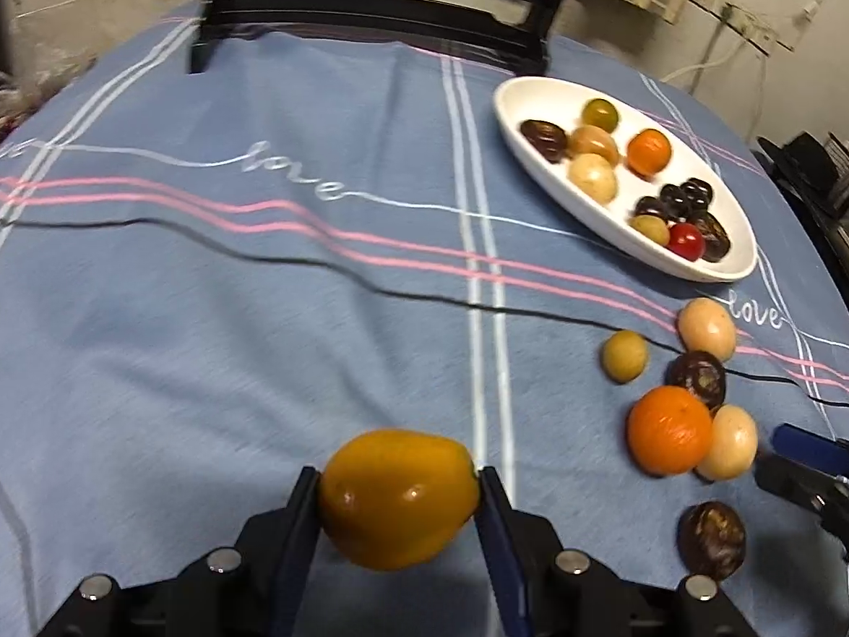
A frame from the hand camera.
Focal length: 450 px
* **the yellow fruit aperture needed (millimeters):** 41
